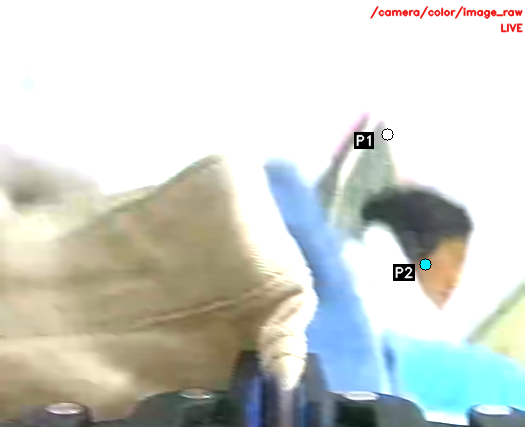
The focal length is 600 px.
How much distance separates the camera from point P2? 106.1cm
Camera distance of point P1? 123.5cm
